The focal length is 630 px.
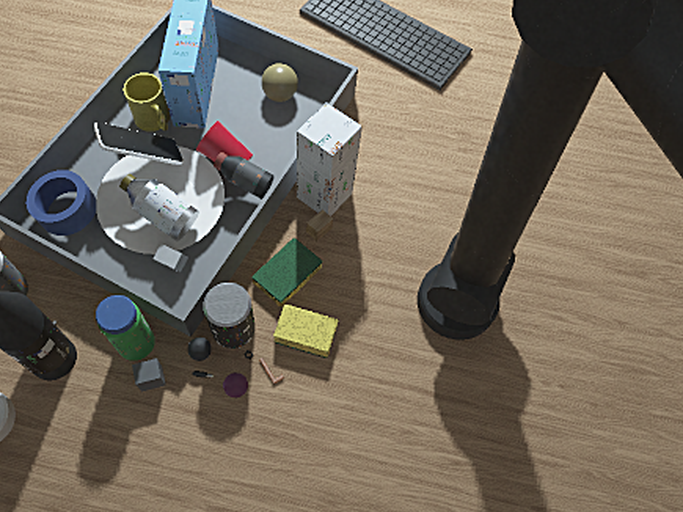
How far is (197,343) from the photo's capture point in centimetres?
100.6

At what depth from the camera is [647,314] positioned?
3.684ft

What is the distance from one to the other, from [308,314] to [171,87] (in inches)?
19.00

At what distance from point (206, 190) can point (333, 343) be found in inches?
14.64

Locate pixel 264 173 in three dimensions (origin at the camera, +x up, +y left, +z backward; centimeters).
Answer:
(14.5, 13.7, -111.8)

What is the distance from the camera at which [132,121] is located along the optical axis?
1.239 m

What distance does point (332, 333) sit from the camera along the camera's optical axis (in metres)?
1.035

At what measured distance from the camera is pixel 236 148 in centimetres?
115.4

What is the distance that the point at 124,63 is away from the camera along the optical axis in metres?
1.211

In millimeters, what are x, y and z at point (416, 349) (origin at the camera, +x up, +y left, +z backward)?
(-157, -126, -1066)

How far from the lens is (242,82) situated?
1299 millimetres

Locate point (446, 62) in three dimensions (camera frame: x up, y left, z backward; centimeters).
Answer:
(40.0, -21.6, -133.7)

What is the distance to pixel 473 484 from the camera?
972mm

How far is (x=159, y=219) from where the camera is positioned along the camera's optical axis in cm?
106.3
